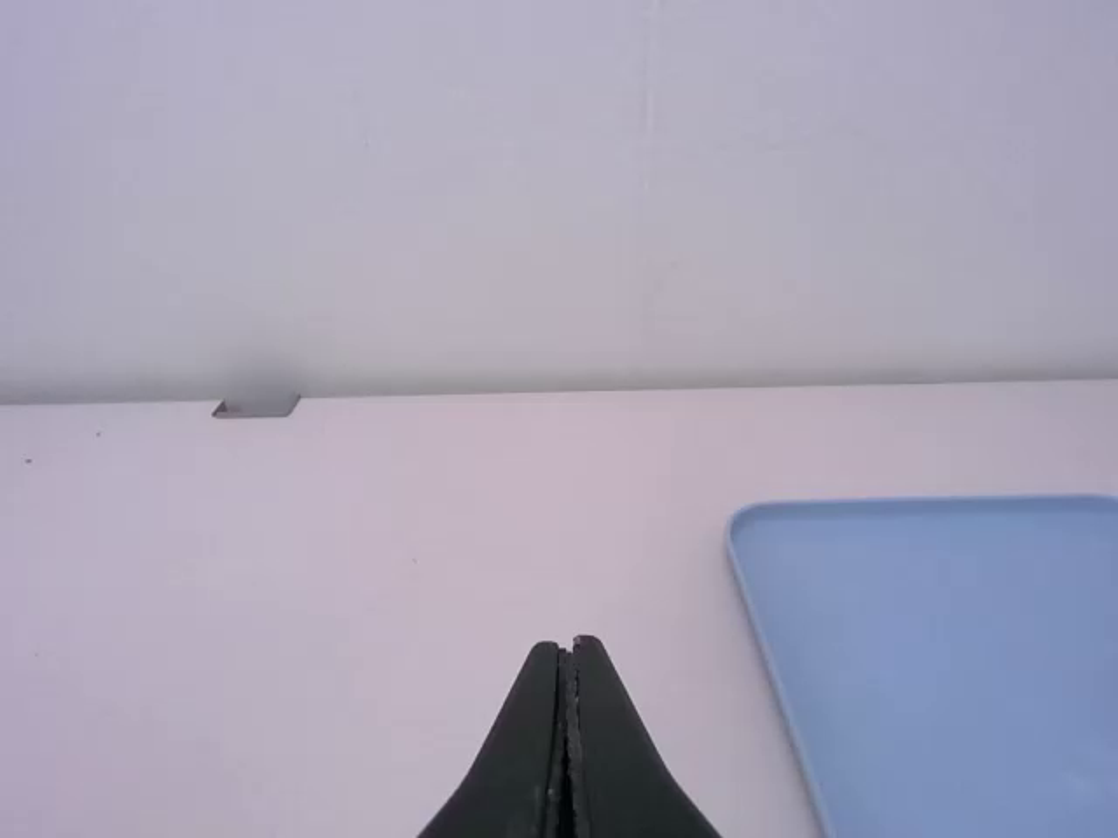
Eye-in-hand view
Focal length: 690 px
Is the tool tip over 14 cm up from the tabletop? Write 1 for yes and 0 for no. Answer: 1.
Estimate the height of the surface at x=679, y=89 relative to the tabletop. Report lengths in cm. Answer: 23.1
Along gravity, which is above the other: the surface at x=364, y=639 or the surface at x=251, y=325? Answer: surface at x=251, y=325
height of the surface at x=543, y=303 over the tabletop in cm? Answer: 7.0
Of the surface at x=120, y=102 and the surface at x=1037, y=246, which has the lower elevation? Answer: surface at x=1037, y=246
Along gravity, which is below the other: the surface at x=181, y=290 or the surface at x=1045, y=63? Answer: surface at x=181, y=290
